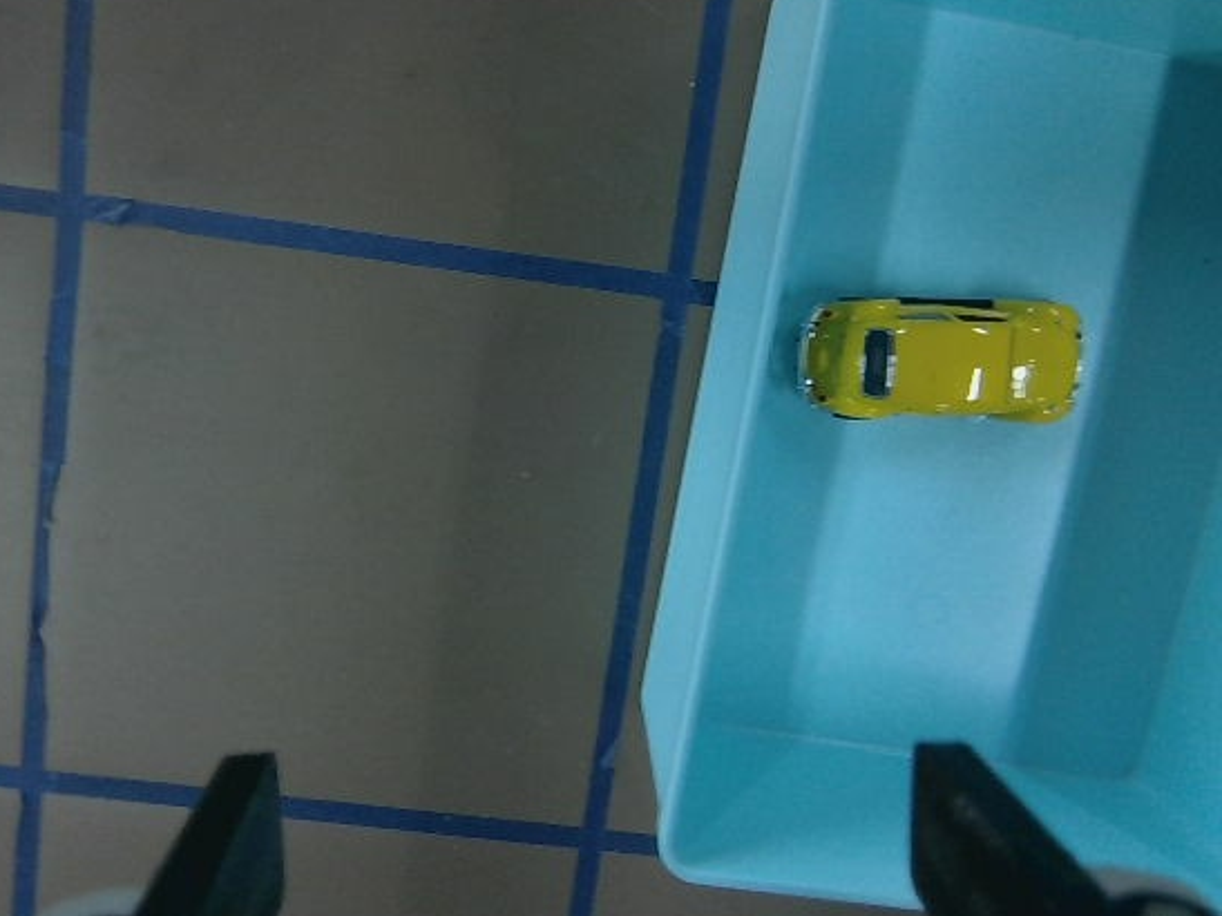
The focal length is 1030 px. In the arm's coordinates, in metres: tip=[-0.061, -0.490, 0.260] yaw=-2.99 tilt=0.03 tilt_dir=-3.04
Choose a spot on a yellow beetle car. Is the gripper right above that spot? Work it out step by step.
Yellow beetle car: at (876, 356)
Where the gripper would land: (527, 478)
Offset right in the picture ≈ 0.129 m
Offset up in the picture ≈ 0.050 m
Picture right, in the arm's axes = (cos(yaw), sin(yaw)) = (cos(-2.99), sin(-2.99)) = (-0.989, -0.151)
Picture up, in the arm's axes = (-sin(yaw), cos(yaw)) = (0.151, -0.989)
Move = offset right × picture right + offset up × picture up = 0.129 × (-0.989, -0.151) + 0.050 × (0.151, -0.989) = (-0.120, -0.069) m
New position = tip + move = (-0.061, -0.490) + (-0.120, -0.069) = (-0.181, -0.559) m
Distance to move = √((-0.120)² + (-0.069)²) = 0.138 m
Lined up (within 0.02 m)? 0.138 ≥ 0.02, so no
